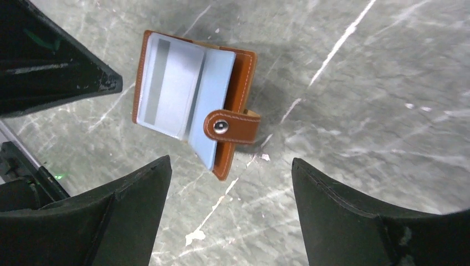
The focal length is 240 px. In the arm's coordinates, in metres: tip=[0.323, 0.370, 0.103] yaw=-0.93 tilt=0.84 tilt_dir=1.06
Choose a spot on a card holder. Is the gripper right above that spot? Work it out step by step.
Card holder: at (229, 124)
Going straight down, the gripper lands at: (270, 142)
Gap right in the image ~ -0.003 m
Gap up in the image ~ 0.022 m
Image right, in the arm's axes = (cos(yaw), sin(yaw)) = (cos(-0.93), sin(-0.93)) = (0.598, -0.802)
Image up, in the arm's axes = (-sin(yaw), cos(yaw)) = (0.802, 0.598)
Move = gap right * image right + gap up * image up = -0.003 * (0.598, -0.802) + 0.022 * (0.802, 0.598) = (0.016, 0.016) m
Goal = tip + move = (0.323, 0.370) + (0.016, 0.016) = (0.339, 0.386) m
Length of the move = sqrt(0.016**2 + 0.016**2) = 0.023 m
Lined up (within 0.02 m)? 0.023 >= 0.02, so no
